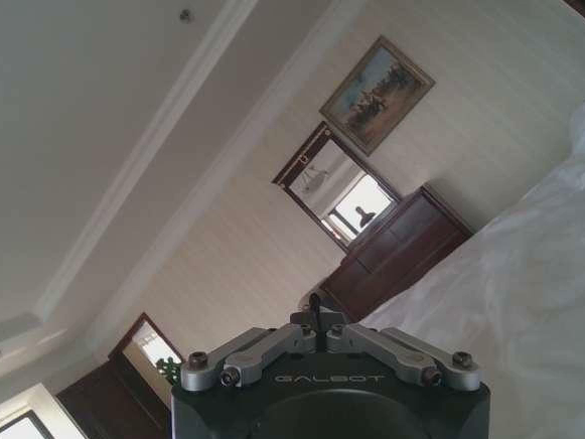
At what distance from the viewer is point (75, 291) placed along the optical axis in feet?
12.22

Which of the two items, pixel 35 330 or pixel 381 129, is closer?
pixel 381 129

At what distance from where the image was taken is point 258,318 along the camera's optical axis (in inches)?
159.48

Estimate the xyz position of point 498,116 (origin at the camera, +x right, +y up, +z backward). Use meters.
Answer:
(1.597, 0.799, -3.043)

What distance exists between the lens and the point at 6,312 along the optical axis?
332.7 cm

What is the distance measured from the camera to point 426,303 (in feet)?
3.60

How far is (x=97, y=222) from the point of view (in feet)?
10.88

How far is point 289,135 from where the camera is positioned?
3.70 m

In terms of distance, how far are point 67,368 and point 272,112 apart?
144.12 inches

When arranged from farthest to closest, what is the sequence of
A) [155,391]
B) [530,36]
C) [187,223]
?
[155,391] → [187,223] → [530,36]

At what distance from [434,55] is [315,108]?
1.06 m

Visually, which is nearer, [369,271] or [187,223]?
[369,271]

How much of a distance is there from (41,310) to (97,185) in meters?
1.55

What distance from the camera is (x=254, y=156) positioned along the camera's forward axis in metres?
3.86

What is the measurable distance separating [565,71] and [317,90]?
1890 millimetres

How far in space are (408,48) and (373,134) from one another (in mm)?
729

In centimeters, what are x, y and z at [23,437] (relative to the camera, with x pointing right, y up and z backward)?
(-291.7, -236.9, -422.2)

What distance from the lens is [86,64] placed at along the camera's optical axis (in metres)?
2.17

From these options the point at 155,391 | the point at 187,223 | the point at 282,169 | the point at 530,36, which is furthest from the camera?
the point at 155,391

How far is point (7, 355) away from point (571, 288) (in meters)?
4.46

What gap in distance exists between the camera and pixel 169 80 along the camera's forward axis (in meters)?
2.75

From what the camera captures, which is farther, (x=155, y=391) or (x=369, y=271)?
(x=155, y=391)

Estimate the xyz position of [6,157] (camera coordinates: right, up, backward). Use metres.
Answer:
(-1.615, 0.349, -2.234)
